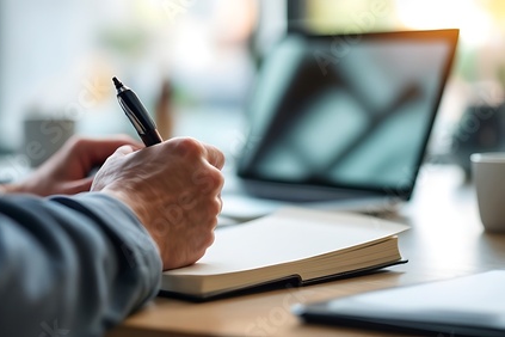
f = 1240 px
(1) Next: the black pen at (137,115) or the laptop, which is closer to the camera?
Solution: The black pen
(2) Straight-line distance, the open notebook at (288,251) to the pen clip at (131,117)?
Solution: 15.3 cm
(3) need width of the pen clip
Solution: 0.6 cm
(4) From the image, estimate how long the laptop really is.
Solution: 30.7 cm
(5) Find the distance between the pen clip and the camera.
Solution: 92.0 cm
